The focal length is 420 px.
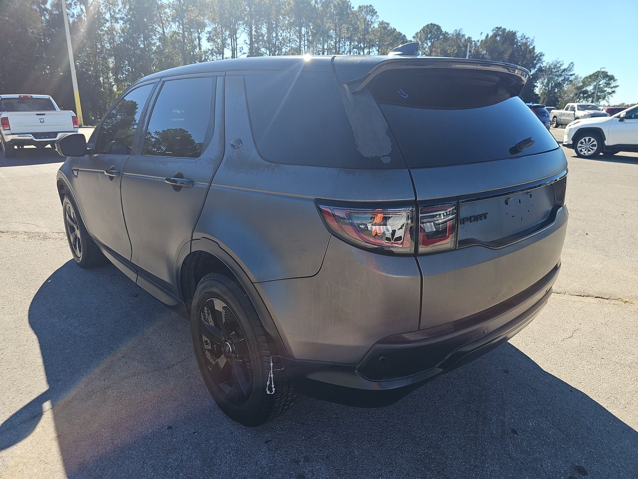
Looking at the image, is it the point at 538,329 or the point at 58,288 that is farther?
the point at 58,288

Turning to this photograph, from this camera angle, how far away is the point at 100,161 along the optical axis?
341cm

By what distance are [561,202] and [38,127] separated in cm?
1604

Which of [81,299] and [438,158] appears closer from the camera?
[438,158]

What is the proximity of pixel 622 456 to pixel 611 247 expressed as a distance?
149 inches

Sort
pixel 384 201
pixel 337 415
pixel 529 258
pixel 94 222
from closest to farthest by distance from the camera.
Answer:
1. pixel 384 201
2. pixel 529 258
3. pixel 337 415
4. pixel 94 222

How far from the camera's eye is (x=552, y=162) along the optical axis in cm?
223

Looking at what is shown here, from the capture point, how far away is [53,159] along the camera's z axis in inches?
567

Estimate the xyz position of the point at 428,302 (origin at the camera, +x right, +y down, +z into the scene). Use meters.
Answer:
(0.43, 0.25, 1.65)

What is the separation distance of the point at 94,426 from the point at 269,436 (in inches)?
37.5

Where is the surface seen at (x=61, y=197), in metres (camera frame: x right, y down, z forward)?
(-2.91, -0.48, 4.76)

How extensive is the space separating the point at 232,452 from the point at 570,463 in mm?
1649

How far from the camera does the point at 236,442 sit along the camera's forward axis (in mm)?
2186

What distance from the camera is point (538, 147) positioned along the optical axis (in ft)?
7.25

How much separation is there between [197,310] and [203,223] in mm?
522

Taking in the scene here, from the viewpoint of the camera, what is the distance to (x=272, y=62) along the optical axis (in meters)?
2.14

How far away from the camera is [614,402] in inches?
96.8

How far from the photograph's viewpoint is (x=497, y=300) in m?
1.92

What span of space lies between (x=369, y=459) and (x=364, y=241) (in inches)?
46.1

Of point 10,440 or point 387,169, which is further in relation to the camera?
point 10,440

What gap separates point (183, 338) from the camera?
3.21 m

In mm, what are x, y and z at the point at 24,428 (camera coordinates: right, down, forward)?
(-1582, 1016, 2266)

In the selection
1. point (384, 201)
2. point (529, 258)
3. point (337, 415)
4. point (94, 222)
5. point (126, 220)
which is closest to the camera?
point (384, 201)
